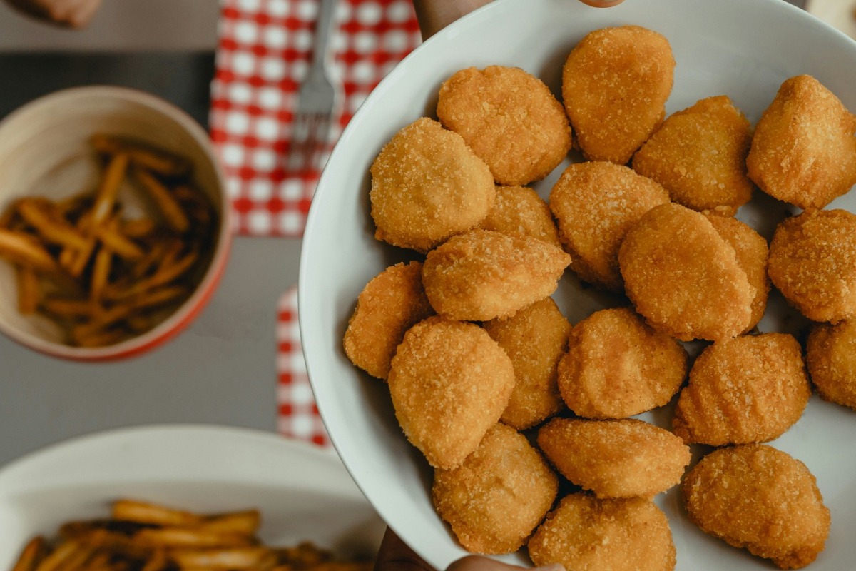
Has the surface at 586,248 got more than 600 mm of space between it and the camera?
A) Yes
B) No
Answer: B)
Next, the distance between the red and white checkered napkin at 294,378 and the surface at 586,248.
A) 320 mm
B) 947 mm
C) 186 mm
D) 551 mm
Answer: C)
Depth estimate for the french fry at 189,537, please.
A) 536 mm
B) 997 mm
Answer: A)
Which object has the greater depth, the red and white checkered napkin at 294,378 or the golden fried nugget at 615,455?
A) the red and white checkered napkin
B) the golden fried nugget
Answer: A)
